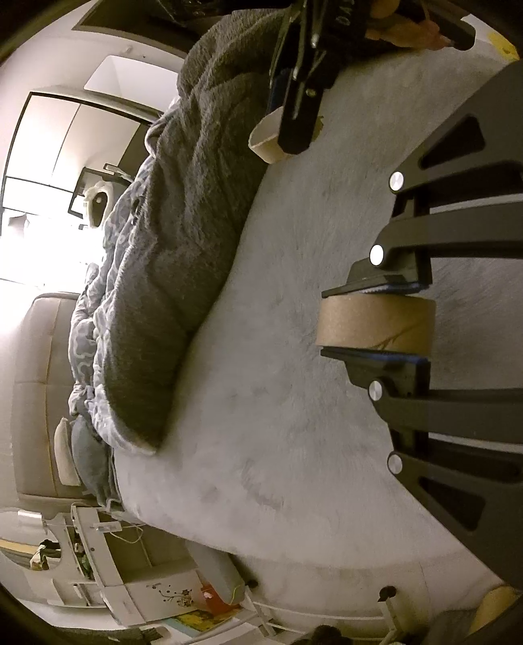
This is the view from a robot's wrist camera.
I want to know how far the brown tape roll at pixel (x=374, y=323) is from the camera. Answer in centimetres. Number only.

8.3

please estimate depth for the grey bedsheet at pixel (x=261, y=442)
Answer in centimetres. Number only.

19.0

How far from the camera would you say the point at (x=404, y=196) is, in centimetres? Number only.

6.6

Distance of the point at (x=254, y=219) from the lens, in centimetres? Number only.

23.5

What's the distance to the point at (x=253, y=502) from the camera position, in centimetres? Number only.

18.8

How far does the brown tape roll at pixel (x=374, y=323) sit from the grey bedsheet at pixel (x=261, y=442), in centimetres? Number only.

15.1

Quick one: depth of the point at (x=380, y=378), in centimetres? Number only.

7.6

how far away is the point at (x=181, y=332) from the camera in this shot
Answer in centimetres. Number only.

26.7

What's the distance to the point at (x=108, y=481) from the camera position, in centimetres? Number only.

65.2

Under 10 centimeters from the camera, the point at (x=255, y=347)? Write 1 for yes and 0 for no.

0

